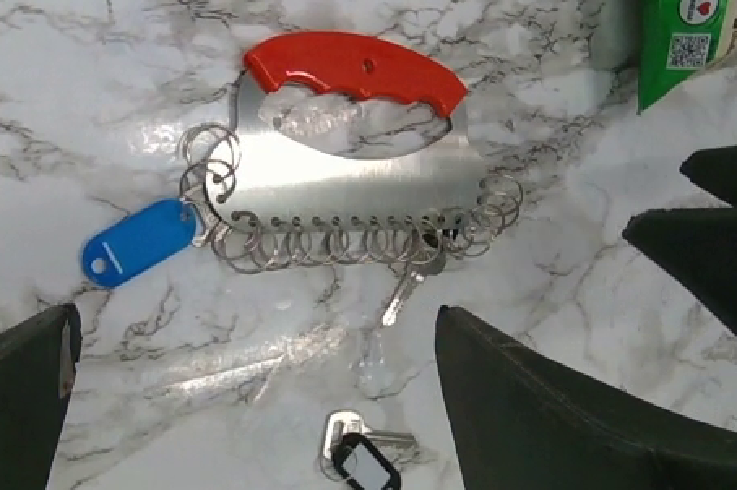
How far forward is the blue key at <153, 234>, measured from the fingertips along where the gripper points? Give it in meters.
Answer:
Counting only the direction the gripper points, the blue key at <153, 234> is ahead of the jaw tips by 0.085 m.
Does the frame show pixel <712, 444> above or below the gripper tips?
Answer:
Pixel <712, 444> appears below the gripper tips in the frame.
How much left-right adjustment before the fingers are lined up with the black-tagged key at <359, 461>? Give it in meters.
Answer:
For the fingers to line up with the black-tagged key at <359, 461>, the hand should shift 0.044 m right.
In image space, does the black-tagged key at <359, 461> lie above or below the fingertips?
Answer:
The black-tagged key at <359, 461> appears below the fingertips in the frame.
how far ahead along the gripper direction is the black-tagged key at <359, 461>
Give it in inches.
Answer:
Projected onto the approach axis, the distance from the fingertips to the black-tagged key at <359, 461> comes to 1.3 in.
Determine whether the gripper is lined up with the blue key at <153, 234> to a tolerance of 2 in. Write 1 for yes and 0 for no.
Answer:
0
